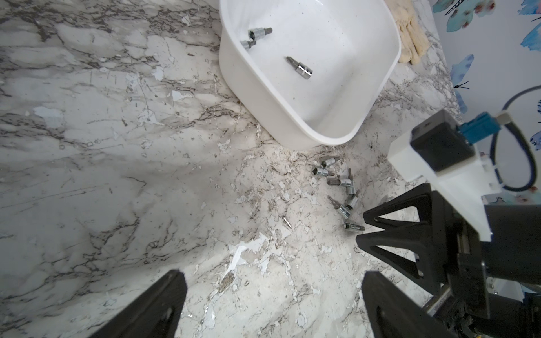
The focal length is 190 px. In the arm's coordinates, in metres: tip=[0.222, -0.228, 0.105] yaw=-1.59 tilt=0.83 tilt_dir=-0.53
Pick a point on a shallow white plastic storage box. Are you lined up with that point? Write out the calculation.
Shallow white plastic storage box: pixel (293, 117)
Spot straight below the gripper: (225, 253)
Offset right in the picture ≈ 0.032 m
Offset up in the picture ≈ 0.104 m
Picture right, in the arm's axes = (cos(yaw), sin(yaw)) = (cos(-1.59), sin(-1.59)) = (-0.019, -1.000)
Picture up, in the arm's axes = (-sin(yaw), cos(yaw)) = (1.000, -0.019)
Move = offset right × picture right + offset up × picture up = 0.032 × (-0.019, -1.000) + 0.104 × (1.000, -0.019) = (0.103, -0.034) m
Goal = tip + move = (0.222, -0.228) + (0.103, -0.034) = (0.325, -0.262) m
Length of the move = √(0.103² + (-0.034)²) = 0.108 m
Lined up (within 0.02 m)? 0.108 ≥ 0.02, so no
